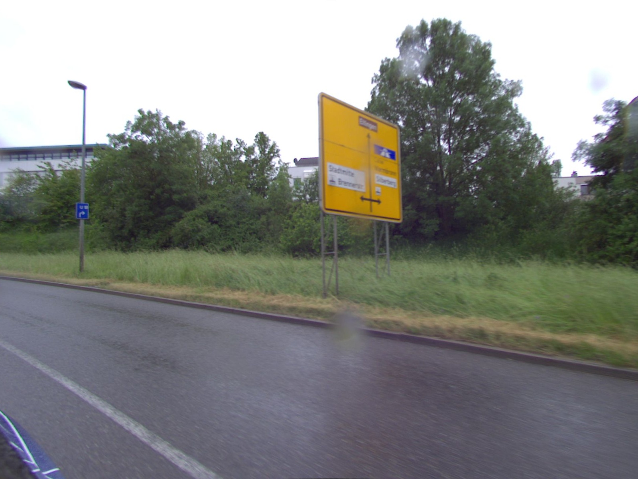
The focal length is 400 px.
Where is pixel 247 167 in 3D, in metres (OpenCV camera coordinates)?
(-6.87, -6.78, 38.80)

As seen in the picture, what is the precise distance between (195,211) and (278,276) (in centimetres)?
1818

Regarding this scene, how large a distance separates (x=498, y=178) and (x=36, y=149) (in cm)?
6347

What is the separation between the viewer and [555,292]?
20.6ft

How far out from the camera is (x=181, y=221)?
92.3ft

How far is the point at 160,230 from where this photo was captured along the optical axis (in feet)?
91.6

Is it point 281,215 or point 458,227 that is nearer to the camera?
point 458,227

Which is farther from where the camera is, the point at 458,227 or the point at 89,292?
the point at 458,227

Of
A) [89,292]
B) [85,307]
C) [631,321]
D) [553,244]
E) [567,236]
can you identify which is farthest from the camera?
[553,244]

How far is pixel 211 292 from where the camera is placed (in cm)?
1059

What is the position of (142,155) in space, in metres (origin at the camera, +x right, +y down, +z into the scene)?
(-11.69, -5.40, 26.91)

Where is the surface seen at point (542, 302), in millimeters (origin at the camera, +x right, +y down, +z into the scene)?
(3366, 923, 5885)

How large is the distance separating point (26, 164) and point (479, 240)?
6189 centimetres

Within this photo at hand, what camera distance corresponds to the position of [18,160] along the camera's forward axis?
2377 inches

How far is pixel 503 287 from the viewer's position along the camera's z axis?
7726 mm

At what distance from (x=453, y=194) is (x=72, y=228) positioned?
3520cm

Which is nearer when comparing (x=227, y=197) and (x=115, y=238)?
(x=115, y=238)

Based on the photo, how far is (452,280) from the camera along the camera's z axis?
8.80 meters

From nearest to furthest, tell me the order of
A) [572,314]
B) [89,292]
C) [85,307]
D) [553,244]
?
[572,314] < [85,307] < [89,292] < [553,244]

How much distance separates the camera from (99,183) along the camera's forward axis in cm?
3522

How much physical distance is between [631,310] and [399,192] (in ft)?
18.8

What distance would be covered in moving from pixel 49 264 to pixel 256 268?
14.2m

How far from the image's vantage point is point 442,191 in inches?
875
